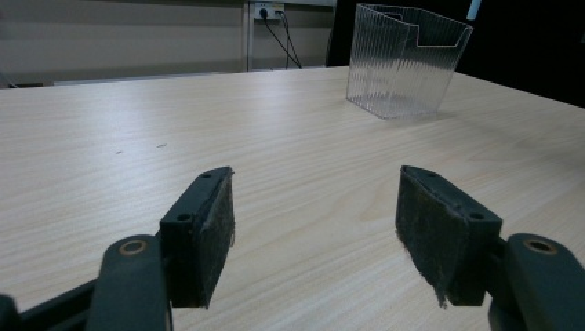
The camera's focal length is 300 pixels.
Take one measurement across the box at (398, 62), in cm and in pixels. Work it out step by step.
Physical span ≈ 12.3 cm
Edges: (351, 57), (454, 70)
Apparent span = sqrt((454 - 351)^2 + (70 - 57)^2) = 104 px
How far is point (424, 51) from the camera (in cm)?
32.1
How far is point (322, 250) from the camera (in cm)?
17.3
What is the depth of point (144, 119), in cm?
29.9
